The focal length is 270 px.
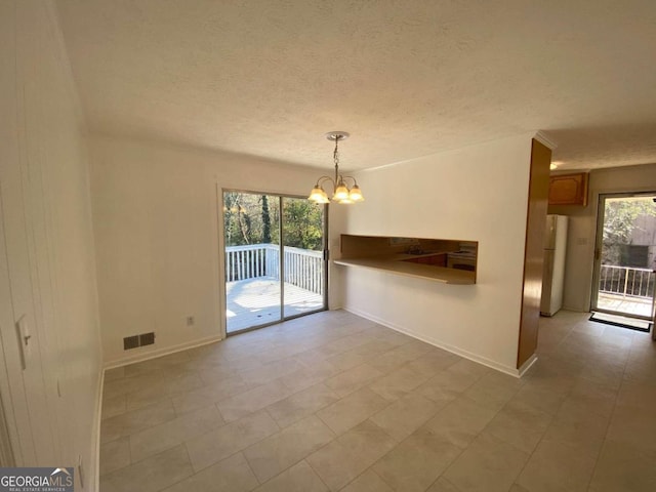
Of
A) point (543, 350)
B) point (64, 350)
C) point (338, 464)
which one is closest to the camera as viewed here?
point (64, 350)

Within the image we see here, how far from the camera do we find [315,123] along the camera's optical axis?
7.80ft

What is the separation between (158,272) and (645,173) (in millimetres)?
6924

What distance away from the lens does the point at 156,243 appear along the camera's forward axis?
3111 mm

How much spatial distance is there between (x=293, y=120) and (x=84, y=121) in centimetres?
177

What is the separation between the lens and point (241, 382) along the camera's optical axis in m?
2.67

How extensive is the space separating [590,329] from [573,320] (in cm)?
41

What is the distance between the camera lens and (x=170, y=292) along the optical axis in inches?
127

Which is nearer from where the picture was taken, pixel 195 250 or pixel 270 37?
pixel 270 37

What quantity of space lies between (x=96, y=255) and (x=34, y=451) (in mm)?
2624

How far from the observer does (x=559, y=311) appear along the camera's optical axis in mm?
4875

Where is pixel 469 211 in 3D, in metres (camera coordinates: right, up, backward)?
(1.60, 0.39, -3.07)

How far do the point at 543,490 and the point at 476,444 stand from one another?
0.40 m

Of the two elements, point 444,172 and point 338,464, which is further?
point 444,172

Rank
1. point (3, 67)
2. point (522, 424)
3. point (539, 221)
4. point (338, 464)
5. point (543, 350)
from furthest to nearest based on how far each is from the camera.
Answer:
point (543, 350) → point (539, 221) → point (522, 424) → point (338, 464) → point (3, 67)

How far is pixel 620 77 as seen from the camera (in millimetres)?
1611

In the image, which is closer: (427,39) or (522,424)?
(427,39)

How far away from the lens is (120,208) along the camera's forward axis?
9.41 feet

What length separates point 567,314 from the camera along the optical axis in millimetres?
4711

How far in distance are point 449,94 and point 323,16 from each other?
1.08 metres

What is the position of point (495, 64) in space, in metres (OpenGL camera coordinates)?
(0.92, 1.00, -1.49)

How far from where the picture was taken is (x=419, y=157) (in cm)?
353

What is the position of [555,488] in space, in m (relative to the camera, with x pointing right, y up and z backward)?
(1.36, -1.45, -1.63)
